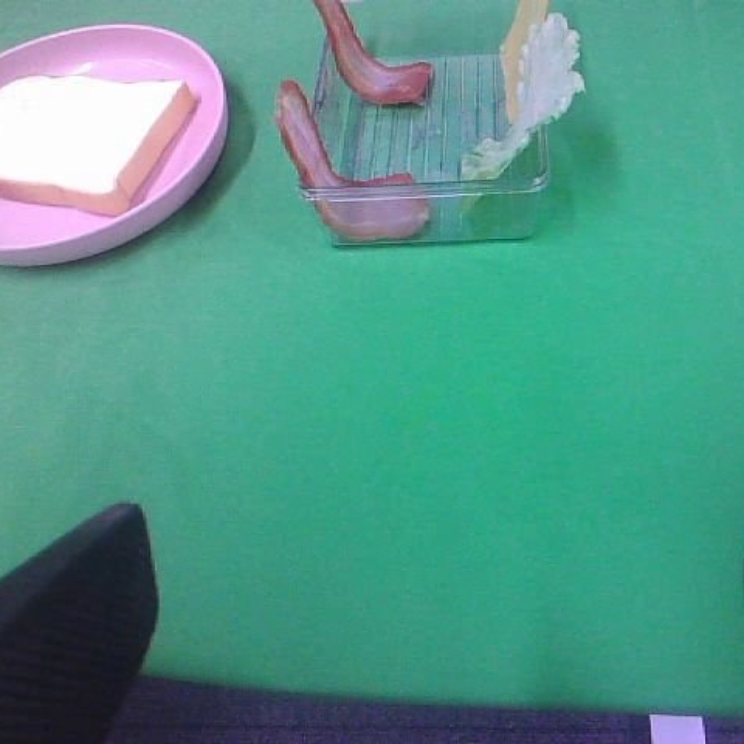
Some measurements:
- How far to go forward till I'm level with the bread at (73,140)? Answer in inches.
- 15.4 inches or so.
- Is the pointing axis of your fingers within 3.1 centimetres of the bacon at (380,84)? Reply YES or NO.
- NO
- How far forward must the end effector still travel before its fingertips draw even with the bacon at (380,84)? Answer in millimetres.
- Around 435 millimetres forward.
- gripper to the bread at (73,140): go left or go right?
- Pretty sure it's left.
